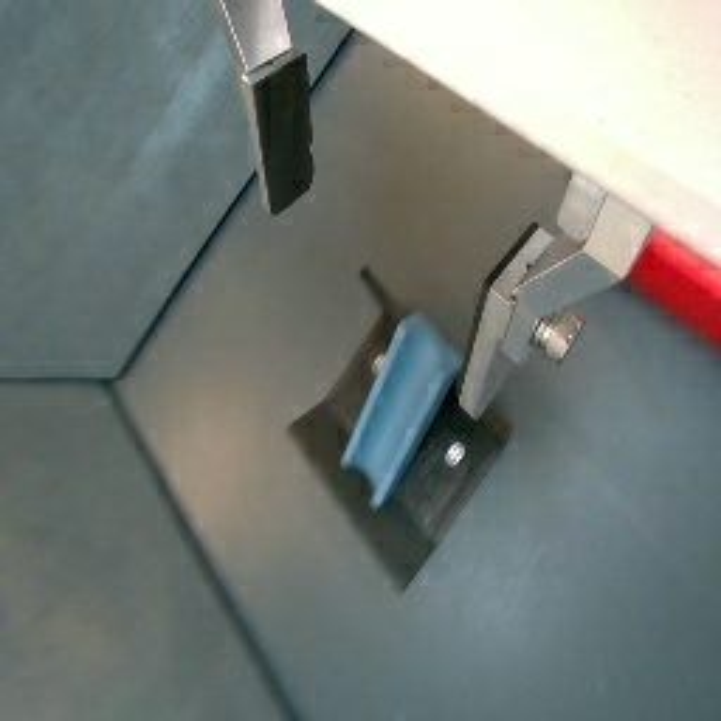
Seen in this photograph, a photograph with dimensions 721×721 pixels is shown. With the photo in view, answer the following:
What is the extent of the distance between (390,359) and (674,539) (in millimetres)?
201

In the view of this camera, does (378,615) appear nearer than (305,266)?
Yes

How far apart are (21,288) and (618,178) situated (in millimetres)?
462

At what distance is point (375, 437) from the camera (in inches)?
12.20

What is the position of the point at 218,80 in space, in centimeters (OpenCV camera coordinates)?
(-11.8, -18.5, 38.4)

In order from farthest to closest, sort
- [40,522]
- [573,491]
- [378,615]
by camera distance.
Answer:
[40,522] > [378,615] > [573,491]

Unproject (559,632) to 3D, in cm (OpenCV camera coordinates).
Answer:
(13.7, 13.5, 28.9)

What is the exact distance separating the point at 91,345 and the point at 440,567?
1.139ft

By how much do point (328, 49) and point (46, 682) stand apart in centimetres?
43.5

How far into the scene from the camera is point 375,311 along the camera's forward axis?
0.360 metres

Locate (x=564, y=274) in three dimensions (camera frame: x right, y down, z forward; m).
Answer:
(0.049, -0.015, 0.101)

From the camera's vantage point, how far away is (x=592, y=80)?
70mm

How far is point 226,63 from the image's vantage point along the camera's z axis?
1.254ft

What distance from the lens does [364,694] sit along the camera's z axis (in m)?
0.320

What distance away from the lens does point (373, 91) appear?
39.1 cm

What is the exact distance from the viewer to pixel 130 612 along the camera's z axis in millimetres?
333

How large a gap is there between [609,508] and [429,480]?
4.70 inches

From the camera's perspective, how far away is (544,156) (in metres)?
0.337

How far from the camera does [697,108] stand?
6.4 centimetres

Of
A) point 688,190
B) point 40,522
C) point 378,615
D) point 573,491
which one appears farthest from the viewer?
point 40,522

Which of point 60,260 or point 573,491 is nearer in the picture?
point 573,491

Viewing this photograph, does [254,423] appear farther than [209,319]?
No

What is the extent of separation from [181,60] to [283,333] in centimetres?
19.6
